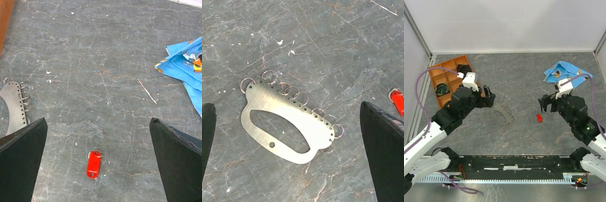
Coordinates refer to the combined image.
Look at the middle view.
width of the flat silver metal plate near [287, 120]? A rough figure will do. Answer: 0.08 metres
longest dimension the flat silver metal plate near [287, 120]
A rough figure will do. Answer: 0.13 metres
